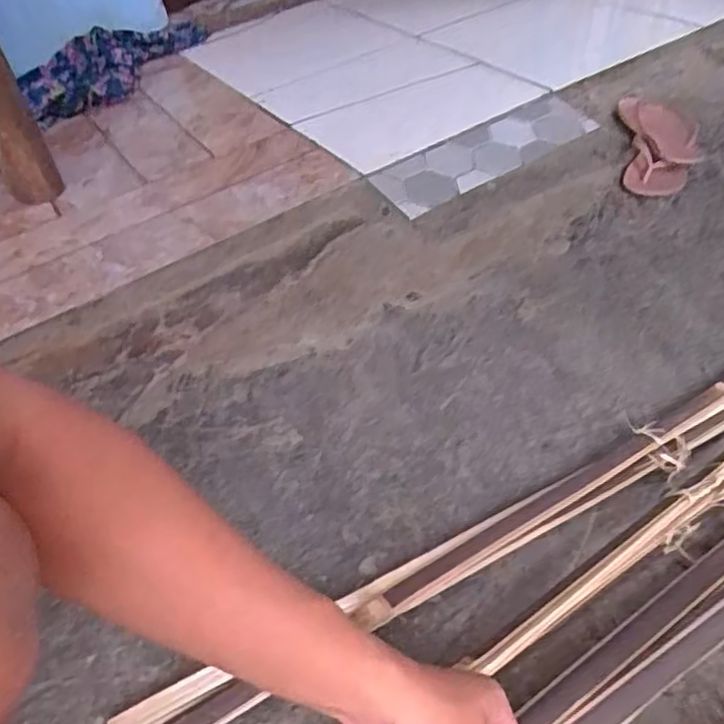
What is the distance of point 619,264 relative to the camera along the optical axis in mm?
924

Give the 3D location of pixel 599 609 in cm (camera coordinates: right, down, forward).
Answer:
(20.8, 21.7, 58.6)

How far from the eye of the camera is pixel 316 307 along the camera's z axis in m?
0.904

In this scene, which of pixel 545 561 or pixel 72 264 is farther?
pixel 72 264

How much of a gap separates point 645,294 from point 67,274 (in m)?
0.818

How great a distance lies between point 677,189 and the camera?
3.370 ft

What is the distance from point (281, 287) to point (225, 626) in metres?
0.660

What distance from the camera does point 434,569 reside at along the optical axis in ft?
1.900

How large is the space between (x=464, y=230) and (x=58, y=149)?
2.776 feet

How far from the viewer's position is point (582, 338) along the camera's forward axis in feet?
2.737

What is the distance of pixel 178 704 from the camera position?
0.518 m

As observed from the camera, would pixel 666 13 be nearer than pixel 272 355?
No

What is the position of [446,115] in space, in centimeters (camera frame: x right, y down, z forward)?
(14.2, -41.2, 111.8)

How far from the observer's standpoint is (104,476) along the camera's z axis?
1.036ft

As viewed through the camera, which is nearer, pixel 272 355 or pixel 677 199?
pixel 272 355

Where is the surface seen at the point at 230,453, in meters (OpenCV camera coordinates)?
(-0.149, 0.103, 0.759)

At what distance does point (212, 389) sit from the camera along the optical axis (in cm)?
81.8

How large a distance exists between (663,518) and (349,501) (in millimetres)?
293

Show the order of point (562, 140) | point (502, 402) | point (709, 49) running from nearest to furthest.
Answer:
point (502, 402)
point (562, 140)
point (709, 49)

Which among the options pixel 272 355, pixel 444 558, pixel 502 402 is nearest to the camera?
pixel 444 558

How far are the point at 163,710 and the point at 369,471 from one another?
0.970 feet

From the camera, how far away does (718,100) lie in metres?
1.262

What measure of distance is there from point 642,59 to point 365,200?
64.5 centimetres
